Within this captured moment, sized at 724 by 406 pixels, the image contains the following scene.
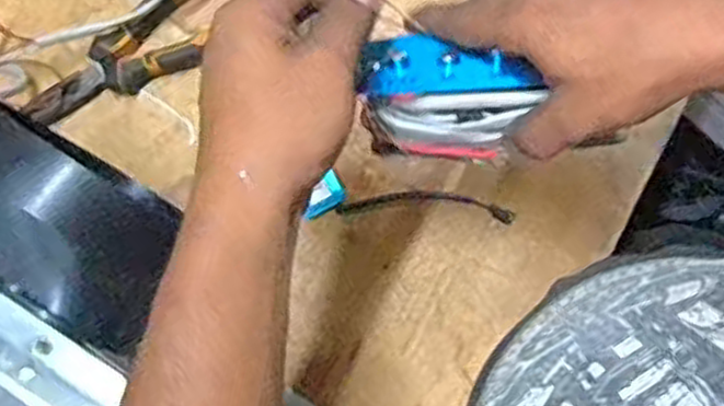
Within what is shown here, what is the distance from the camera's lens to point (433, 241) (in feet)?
1.94

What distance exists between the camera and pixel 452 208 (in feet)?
1.94

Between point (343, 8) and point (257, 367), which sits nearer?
point (257, 367)

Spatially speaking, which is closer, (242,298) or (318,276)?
(242,298)

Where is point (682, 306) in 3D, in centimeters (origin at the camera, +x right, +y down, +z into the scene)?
(12.7, 4.1, 31.4)

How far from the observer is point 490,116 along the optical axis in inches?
16.14

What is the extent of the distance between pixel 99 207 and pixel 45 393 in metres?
0.09

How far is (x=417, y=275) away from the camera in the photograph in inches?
23.17

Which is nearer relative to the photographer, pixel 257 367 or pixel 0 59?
pixel 257 367

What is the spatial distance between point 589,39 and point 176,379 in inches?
8.55

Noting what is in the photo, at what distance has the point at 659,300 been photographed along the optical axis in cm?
33.0

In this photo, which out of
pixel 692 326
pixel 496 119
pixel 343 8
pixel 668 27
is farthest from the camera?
pixel 496 119

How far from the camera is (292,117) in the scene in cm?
34.3

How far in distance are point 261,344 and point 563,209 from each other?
0.31 meters

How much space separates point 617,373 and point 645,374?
0.049 feet

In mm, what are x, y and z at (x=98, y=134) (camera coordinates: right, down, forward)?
(-195, -52, 632)

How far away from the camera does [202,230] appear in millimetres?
336

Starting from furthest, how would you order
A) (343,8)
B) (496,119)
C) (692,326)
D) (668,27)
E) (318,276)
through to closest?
(318,276) > (496,119) > (343,8) > (668,27) > (692,326)

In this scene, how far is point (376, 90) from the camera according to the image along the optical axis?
0.41 m

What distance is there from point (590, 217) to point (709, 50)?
0.862 ft

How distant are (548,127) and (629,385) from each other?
0.425 feet

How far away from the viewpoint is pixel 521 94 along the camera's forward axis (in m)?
0.39

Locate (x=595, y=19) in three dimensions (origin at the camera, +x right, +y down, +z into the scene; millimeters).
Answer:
(100, -79, 340)
